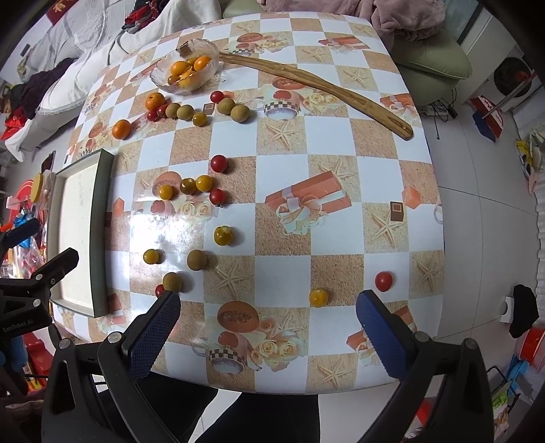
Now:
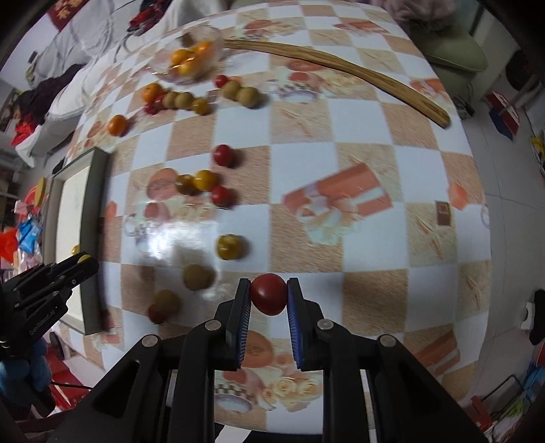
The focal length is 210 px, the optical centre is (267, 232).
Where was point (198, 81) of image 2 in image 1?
[195, 93]
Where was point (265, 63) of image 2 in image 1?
[254, 80]
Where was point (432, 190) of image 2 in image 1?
[388, 192]
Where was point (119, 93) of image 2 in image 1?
[118, 96]
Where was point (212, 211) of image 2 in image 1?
[210, 208]
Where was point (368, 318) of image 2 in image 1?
[331, 292]
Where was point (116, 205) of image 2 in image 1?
[123, 202]
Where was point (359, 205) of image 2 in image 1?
[324, 204]
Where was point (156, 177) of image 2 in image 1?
[161, 179]
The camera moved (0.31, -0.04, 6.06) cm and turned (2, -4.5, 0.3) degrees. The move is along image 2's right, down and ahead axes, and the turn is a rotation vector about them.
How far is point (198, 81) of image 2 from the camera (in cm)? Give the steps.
In image 1: (195, 93)
Lens distortion: too large to triangulate
Depth ≈ 24.2 cm
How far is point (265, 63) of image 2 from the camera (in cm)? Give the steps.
In image 1: (254, 80)
Lens distortion: too large to triangulate
Depth ≈ 22.4 cm
